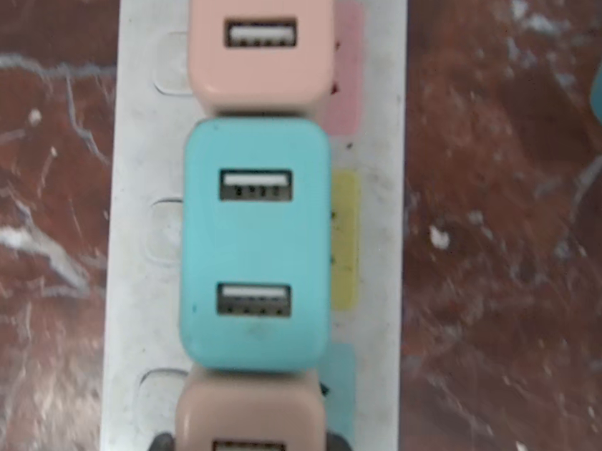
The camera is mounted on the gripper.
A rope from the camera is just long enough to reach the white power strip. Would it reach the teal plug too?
yes
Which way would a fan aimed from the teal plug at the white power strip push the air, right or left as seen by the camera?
right
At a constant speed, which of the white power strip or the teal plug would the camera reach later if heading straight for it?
the white power strip
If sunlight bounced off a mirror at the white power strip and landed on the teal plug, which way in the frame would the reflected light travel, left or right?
left
